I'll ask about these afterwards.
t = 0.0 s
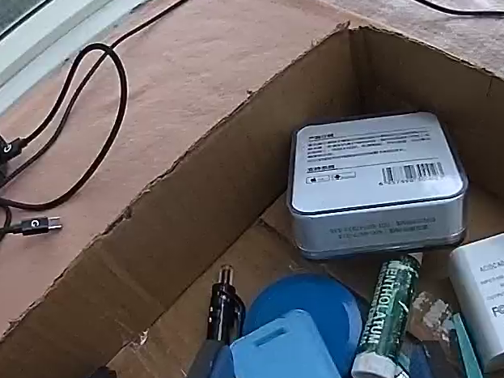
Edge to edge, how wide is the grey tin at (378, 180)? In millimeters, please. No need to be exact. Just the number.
70
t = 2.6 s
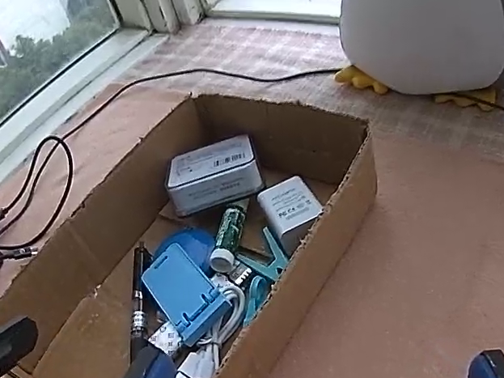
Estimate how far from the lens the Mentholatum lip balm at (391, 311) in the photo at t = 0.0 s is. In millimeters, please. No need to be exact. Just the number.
183
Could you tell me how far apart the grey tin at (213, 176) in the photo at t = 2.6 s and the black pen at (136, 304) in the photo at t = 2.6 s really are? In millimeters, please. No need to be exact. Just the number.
103
